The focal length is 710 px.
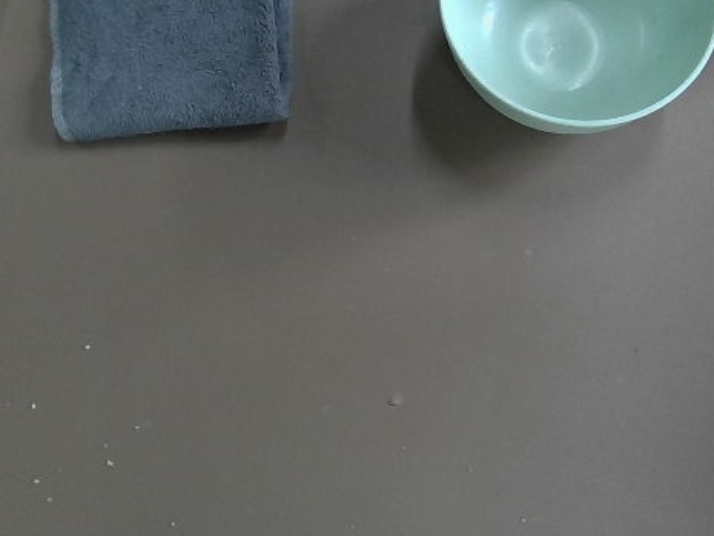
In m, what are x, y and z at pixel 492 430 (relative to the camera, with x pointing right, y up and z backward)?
(0.068, -0.082, -0.354)

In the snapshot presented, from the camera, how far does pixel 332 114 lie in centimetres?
38.6

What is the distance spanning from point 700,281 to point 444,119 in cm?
16.0

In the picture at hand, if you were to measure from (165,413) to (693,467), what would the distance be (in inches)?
10.44

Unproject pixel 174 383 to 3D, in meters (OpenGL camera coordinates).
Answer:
(-0.092, -0.058, -0.369)

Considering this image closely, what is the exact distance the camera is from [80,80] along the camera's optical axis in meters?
0.39

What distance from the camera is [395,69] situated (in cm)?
38.7

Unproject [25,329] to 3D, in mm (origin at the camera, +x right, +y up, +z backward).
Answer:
(-170, -31, -379)

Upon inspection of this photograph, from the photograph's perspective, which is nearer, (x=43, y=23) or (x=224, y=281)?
(x=224, y=281)

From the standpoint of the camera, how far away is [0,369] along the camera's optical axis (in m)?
0.38

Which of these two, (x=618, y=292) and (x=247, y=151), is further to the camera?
(x=247, y=151)

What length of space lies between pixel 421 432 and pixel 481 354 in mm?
49

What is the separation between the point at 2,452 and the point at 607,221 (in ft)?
1.08

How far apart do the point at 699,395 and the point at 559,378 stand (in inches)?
2.79

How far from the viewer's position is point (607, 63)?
0.37 meters

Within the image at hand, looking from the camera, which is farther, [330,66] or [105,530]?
[330,66]

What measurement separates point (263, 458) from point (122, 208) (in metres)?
0.15

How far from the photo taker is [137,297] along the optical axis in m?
0.38

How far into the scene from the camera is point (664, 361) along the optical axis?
0.35 meters

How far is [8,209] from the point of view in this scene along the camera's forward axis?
39.0cm

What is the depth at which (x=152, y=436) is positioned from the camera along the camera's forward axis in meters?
0.37
